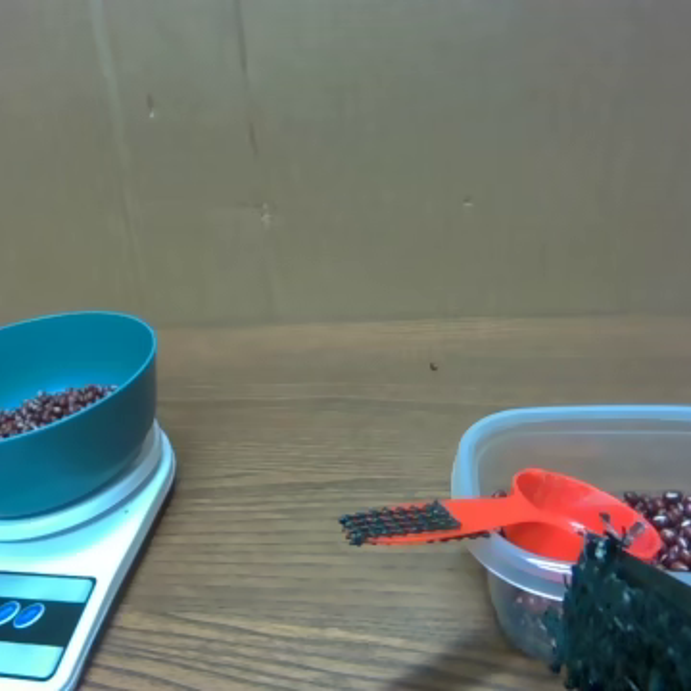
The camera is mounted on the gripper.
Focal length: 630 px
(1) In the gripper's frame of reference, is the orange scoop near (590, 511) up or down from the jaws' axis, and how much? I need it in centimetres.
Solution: 12.2 cm down
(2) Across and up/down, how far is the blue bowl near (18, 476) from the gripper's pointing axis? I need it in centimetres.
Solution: 13.1 cm left, 12.4 cm down
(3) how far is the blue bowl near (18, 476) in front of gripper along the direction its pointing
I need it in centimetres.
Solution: 18.9 cm
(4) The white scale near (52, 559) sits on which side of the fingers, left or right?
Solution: Left
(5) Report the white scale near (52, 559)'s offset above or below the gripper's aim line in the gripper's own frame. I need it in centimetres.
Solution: 17.9 cm down
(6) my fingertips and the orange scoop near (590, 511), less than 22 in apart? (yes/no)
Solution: Yes
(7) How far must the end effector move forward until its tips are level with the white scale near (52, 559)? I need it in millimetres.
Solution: 188 mm
